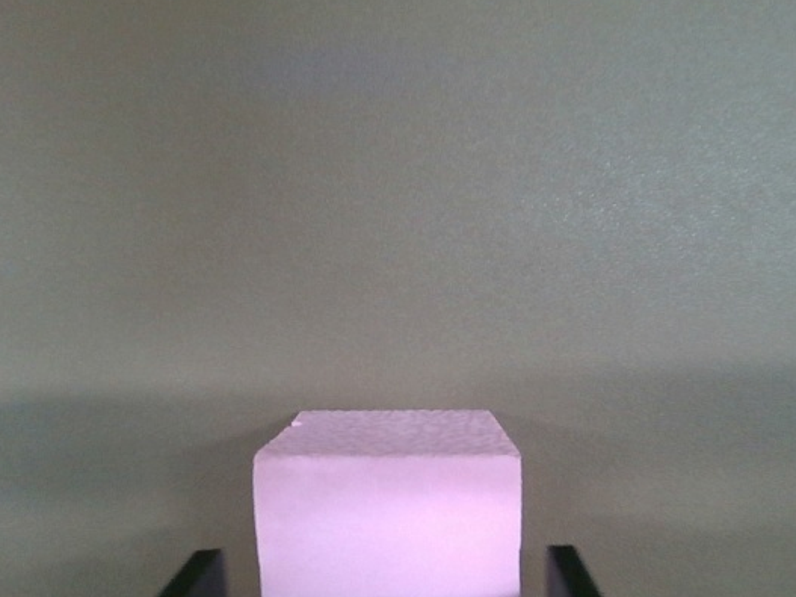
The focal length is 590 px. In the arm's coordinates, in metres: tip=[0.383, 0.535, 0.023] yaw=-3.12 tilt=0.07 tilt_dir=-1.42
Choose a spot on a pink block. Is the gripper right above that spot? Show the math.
Pink block: at (387, 510)
Spot straight below the gripper: (388, 558)
Error right in the picture ≈ 0.003 m
Error up in the picture ≈ 0.028 m
Picture right, in the arm's axes = (cos(yaw), sin(yaw)) = (cos(-3.12), sin(-3.12)) = (-1.000, -0.022)
Picture up, in the arm's axes = (-sin(yaw), cos(yaw)) = (0.022, -1.000)
Move = error right × picture right + error up × picture up = 0.003 × (-1.000, -0.022) + 0.028 × (0.022, -1.000) = (-0.002, -0.028) m
New position = tip + move = (0.383, 0.535) + (-0.002, -0.028) = (0.381, 0.507) m
Length of the move = √((-0.002)² + (-0.028)²) = 0.028 m
Lined up (within 0.02 m)? 0.028 ≥ 0.02, so no
